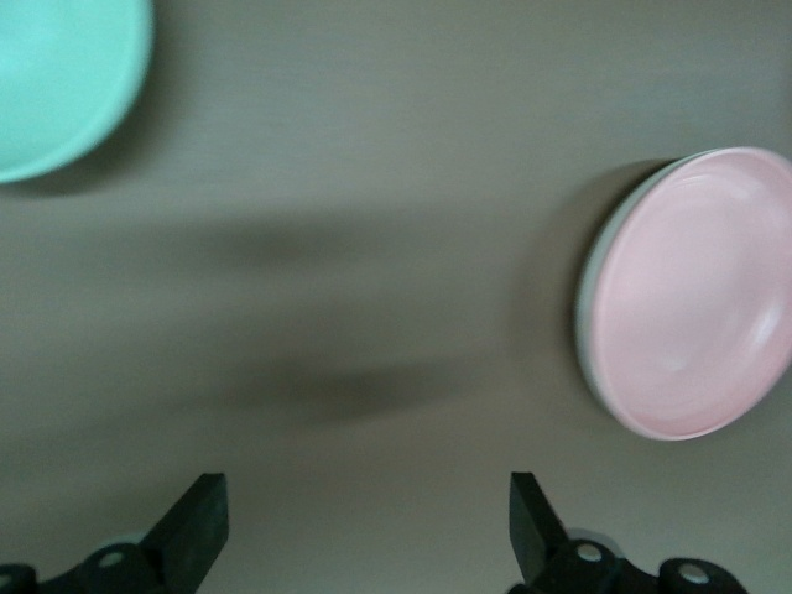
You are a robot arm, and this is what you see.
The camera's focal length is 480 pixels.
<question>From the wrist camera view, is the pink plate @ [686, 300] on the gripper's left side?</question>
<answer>no</answer>
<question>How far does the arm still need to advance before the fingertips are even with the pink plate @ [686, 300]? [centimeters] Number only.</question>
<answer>18.6</answer>
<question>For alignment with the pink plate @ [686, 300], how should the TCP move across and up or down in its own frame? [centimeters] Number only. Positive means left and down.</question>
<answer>(-21.7, -4.8)</answer>
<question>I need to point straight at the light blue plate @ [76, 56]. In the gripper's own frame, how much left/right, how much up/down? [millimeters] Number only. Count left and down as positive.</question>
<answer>(130, -164)</answer>
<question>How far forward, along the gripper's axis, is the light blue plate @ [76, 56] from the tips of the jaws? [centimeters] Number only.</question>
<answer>5.5</answer>
